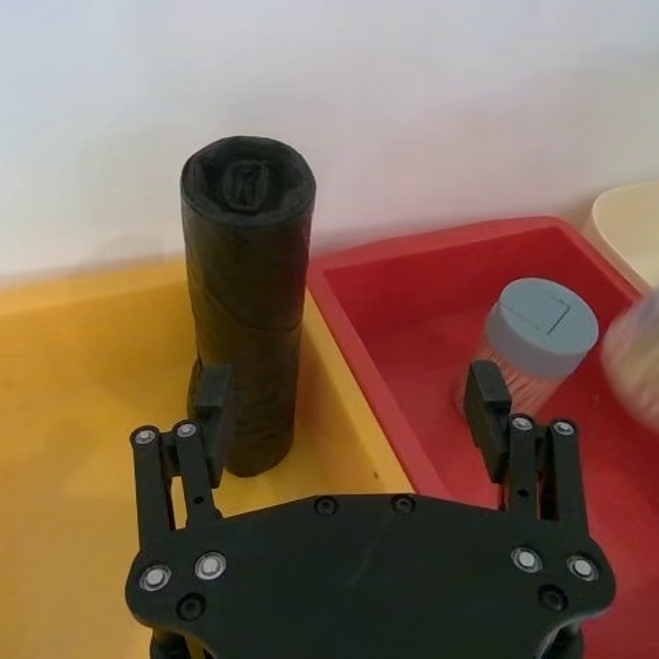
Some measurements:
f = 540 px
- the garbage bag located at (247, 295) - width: 4.1 centimeters
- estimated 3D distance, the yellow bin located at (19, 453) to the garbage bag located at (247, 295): 16.6 centimeters
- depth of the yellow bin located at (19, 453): 26.4 centimeters
